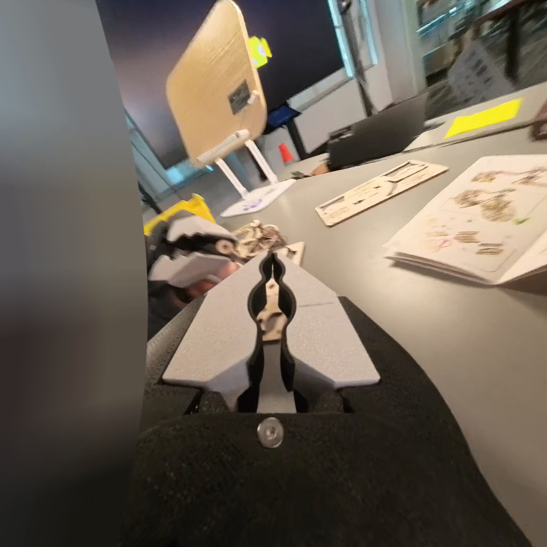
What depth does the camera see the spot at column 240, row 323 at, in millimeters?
83 mm
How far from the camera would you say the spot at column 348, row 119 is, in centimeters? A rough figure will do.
384 cm
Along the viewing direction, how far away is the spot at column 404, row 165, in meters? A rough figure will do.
0.37 m
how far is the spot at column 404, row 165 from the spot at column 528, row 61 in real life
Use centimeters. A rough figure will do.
408 cm
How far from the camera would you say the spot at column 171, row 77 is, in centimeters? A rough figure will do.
62 cm
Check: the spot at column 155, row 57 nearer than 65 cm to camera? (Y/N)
N
